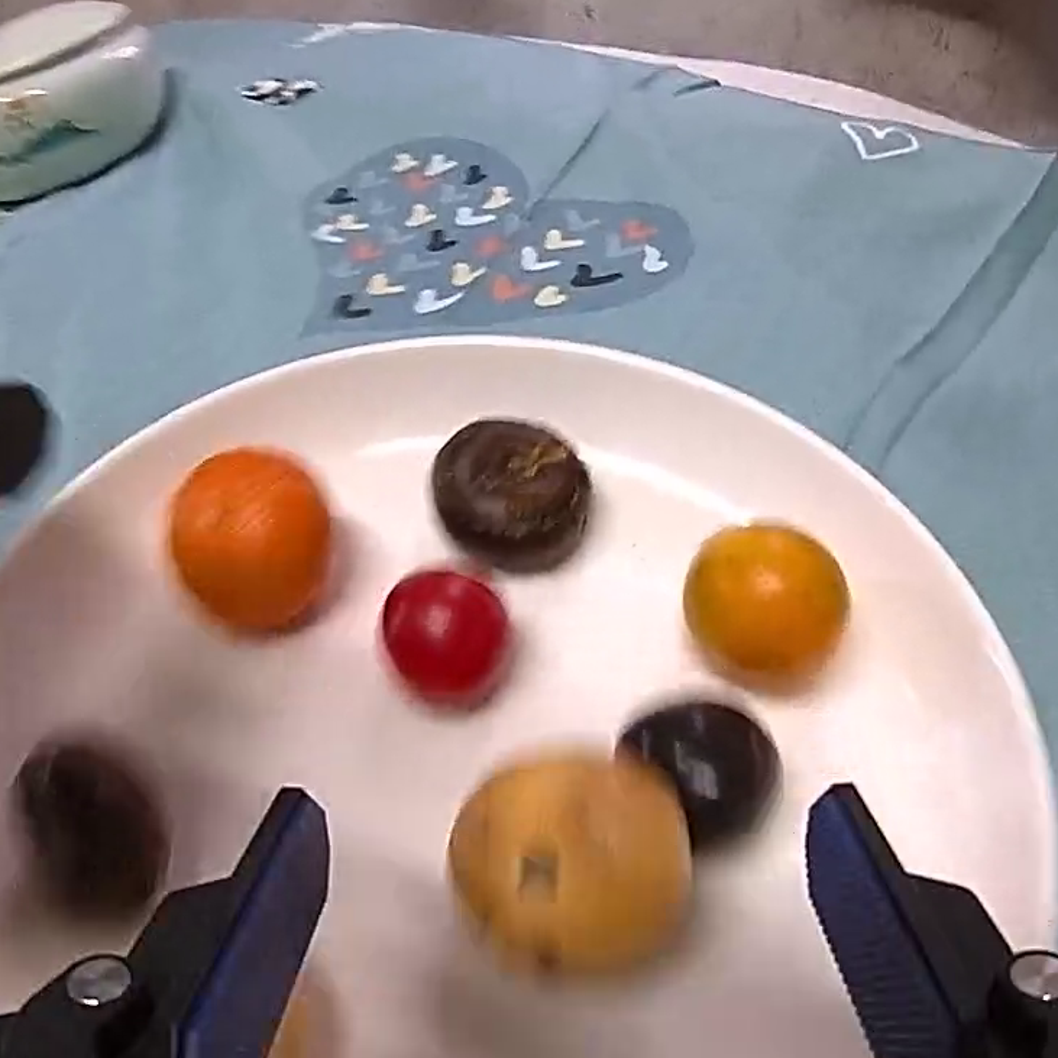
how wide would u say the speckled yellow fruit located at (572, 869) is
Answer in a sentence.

To fit around the speckled yellow fruit located at (572, 869), the fingers should spread 4.5 centimetres.

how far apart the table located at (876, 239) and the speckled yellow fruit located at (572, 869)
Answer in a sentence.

The actual distance between the table located at (876, 239) and the speckled yellow fruit located at (572, 869) is close to 30.7 centimetres.

